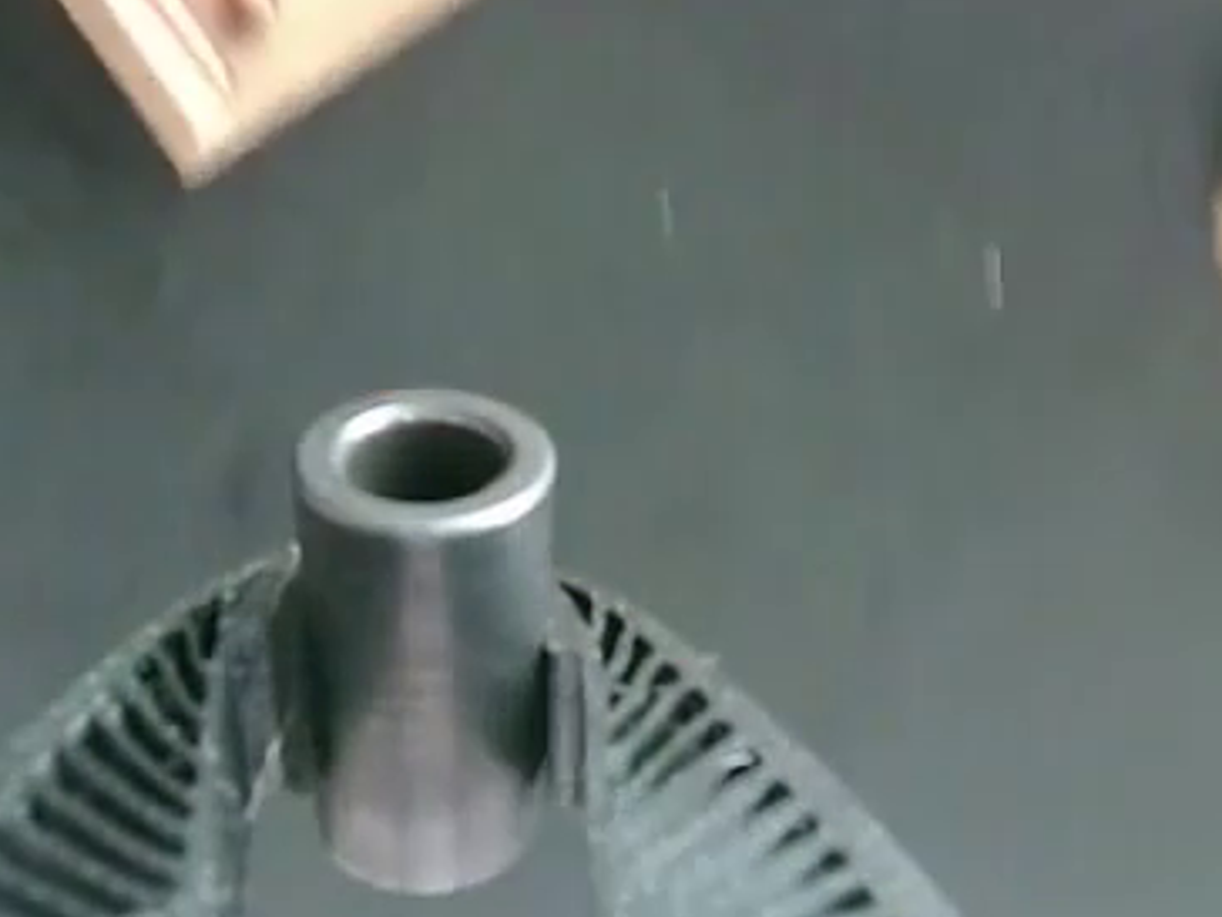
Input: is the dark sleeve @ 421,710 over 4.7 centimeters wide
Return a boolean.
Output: false
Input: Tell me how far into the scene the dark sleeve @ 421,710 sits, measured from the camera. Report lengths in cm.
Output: The depth is 11.8 centimeters.
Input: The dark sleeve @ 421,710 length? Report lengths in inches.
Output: Looks like 1.7 inches.
